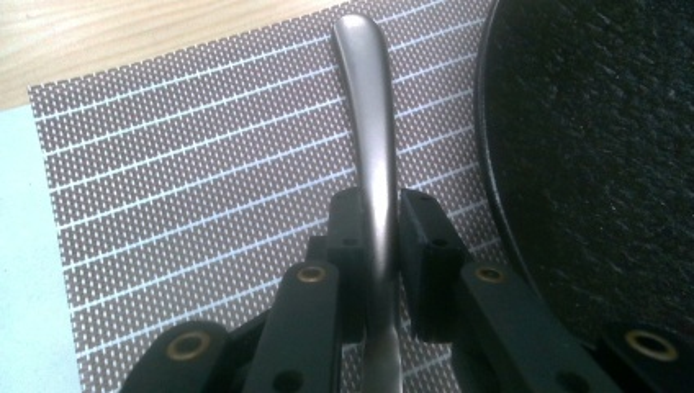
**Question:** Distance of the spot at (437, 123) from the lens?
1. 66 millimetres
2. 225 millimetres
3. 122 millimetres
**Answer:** 3. 122 millimetres

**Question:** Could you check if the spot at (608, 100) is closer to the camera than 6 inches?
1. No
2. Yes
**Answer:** 2. Yes

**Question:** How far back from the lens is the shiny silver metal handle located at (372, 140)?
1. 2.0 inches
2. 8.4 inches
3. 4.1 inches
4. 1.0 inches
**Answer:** 3. 4.1 inches

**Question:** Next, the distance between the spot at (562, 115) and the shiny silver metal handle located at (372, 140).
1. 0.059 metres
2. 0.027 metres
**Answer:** 1. 0.059 metres

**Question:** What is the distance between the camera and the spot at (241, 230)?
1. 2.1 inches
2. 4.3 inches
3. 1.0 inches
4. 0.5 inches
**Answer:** 2. 4.3 inches

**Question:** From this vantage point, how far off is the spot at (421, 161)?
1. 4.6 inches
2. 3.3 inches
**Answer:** 1. 4.6 inches

